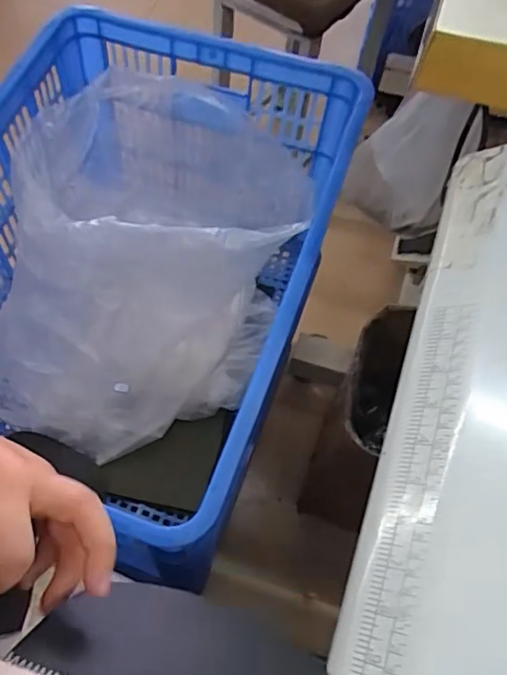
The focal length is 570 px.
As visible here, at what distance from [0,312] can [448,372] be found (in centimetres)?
58.3

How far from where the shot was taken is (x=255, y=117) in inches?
30.44

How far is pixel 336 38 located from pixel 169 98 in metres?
0.619

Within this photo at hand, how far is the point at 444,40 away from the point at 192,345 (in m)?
0.419

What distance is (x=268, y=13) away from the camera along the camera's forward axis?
3.326 ft

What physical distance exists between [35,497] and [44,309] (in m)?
0.429

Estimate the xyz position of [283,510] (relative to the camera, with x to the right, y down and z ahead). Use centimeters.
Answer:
(5.2, 32.0, 102.6)

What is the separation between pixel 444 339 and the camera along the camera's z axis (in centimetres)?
38.7

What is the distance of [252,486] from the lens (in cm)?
106.1

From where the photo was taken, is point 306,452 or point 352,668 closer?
point 352,668

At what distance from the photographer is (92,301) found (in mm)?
648

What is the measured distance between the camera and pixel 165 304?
2.298 feet

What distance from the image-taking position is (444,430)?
1.142 ft

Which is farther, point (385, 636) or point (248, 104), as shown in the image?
point (248, 104)

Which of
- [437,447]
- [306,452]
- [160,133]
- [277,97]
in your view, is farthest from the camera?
[306,452]

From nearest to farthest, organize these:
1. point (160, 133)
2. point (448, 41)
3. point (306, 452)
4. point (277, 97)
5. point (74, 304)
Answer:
point (448, 41), point (74, 304), point (277, 97), point (160, 133), point (306, 452)

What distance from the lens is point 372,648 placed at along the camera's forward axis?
0.945ft

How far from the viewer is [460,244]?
42.5cm

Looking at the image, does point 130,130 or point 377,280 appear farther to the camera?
point 377,280

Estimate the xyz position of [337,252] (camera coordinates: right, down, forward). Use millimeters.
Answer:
(178, -179, 1329)

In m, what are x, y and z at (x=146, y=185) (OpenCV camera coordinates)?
(-0.176, -0.240, 0.941)

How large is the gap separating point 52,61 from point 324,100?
1.105 ft

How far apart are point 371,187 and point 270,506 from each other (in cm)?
57.2
